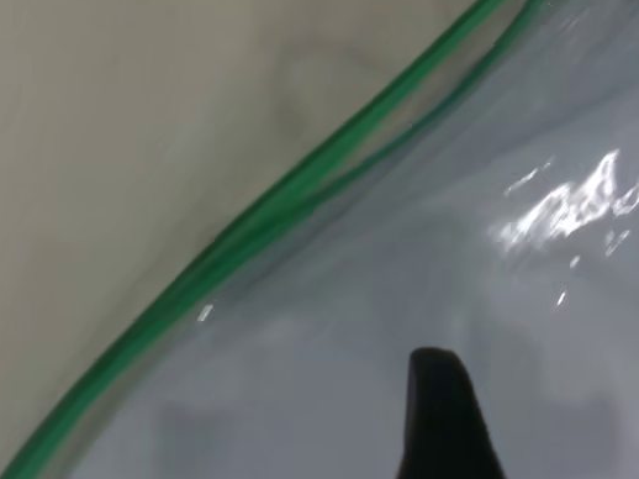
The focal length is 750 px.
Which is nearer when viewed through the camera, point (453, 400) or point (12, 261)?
point (453, 400)

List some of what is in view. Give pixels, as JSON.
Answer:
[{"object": "bag", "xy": [454, 236]}, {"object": "zipper", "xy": [269, 204]}]

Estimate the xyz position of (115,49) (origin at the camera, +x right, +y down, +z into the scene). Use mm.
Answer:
(-78, -72, 287)

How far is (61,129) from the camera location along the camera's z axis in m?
0.283

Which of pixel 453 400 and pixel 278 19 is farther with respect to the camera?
pixel 278 19

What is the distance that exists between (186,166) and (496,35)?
0.128m

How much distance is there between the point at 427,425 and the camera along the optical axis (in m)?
0.101

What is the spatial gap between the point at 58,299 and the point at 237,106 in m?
0.098

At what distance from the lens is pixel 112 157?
282 mm

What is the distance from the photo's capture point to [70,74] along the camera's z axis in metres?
0.285

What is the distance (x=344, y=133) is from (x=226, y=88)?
0.159ft

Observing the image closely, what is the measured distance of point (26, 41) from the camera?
0.928 ft

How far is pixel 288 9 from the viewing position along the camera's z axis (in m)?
0.291

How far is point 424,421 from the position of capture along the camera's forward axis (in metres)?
0.102

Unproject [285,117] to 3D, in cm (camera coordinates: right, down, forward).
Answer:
(-1.3, -4.6, 28.5)

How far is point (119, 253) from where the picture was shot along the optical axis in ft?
0.914
